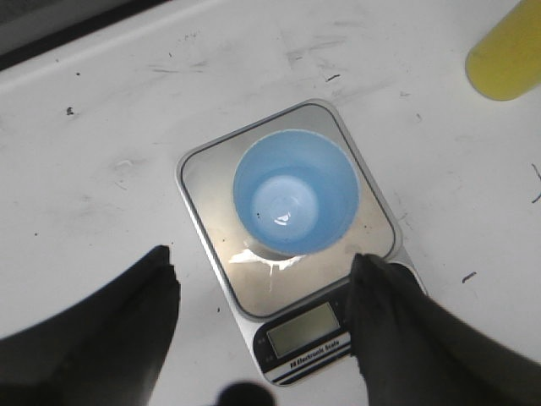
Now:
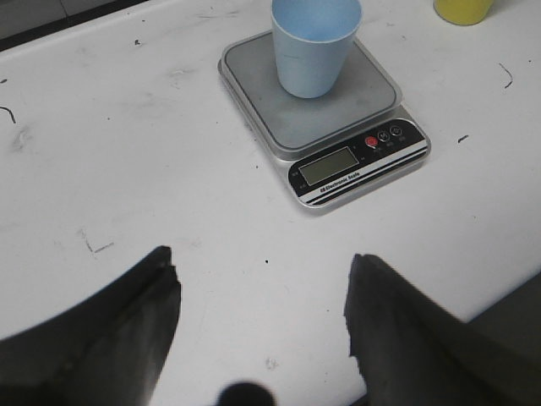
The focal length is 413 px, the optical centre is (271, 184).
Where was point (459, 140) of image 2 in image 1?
[464, 279]
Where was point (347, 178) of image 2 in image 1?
[324, 348]
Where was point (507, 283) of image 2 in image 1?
out of view
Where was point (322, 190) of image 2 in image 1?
[292, 365]
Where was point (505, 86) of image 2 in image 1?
[533, 201]
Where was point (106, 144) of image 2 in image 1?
[32, 273]
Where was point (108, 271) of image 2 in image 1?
out of view
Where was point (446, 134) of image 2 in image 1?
[450, 271]
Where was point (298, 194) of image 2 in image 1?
[263, 370]
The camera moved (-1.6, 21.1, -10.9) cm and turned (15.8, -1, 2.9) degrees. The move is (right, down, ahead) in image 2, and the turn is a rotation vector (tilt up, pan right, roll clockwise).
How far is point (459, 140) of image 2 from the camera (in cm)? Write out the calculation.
Same point in image 1: (464, 279)
Lens distortion: small
With the camera's turn undone = (464, 279) rotated by (-15.8, 1, -2.9) degrees = (503, 400)
Shift in y = 400 - 140 = 260 px
Pixels from centre = 400 - 184 = 216 px
Depth = (focal length * move down - pixels from centre * move ahead) / shift = (413 * 21.1 - 216 * (-10.9)) / 260 = (8714.3 - (-2354.4)) / 260 = 11068.7 / 260 = 42.6 cm
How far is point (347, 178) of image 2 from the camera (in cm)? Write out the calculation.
Same point in image 1: (324, 348)
Lens distortion: small
With the camera's turn undone = (324, 348) rotated by (-15.8, 1, -2.9) degrees = (354, 497)
Shift in y = 497 - 178 = 319 px
Pixels from centre = 497 - 184 = 313 px
Depth = (focal length * move down - pixels from centre * move ahead) / shift = (413 * 21.1 - 313 * (-10.9)) / 319 = (8714.3 - (-3411.7)) / 319 = 12126 / 319 = 38.0 cm
